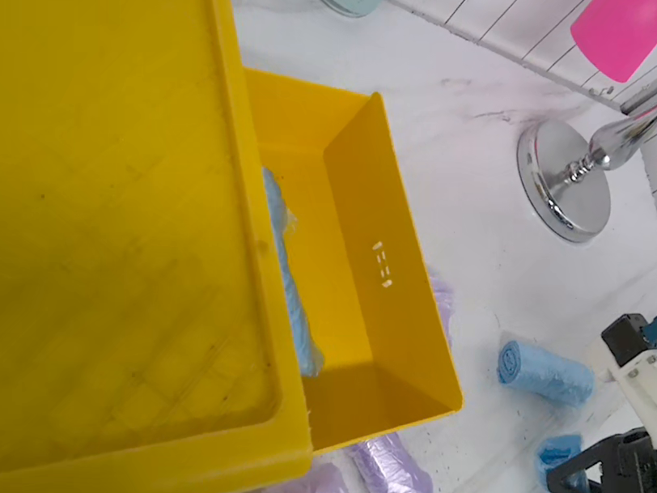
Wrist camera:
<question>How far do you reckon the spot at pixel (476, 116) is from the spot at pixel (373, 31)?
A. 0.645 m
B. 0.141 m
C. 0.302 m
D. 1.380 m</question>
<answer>B</answer>
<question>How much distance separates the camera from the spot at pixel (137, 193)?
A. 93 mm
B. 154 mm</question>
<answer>B</answer>
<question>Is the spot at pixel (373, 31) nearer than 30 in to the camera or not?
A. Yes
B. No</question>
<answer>A</answer>
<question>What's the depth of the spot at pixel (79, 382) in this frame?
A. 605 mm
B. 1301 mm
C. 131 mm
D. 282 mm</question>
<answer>C</answer>
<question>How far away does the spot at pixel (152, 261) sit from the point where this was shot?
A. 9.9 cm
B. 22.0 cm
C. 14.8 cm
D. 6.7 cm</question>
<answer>C</answer>
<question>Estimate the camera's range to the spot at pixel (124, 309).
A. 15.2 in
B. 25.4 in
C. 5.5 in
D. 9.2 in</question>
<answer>C</answer>
